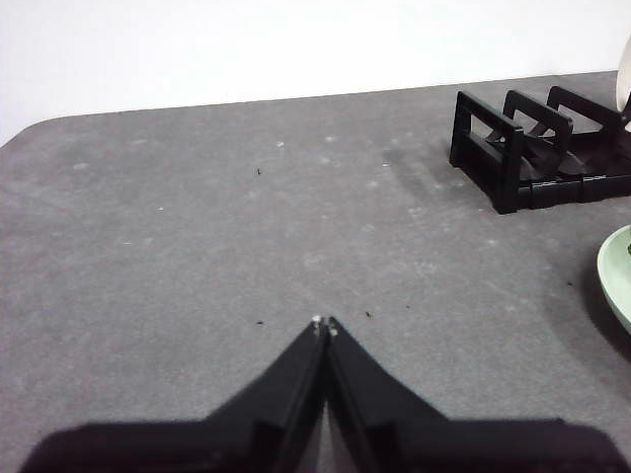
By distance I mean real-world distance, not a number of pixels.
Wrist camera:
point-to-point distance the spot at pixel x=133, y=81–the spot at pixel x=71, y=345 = 528 mm
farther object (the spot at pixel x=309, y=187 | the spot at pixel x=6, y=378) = The spot at pixel x=309, y=187
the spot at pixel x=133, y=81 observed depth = 714 mm
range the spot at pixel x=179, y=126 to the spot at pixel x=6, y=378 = 450 mm
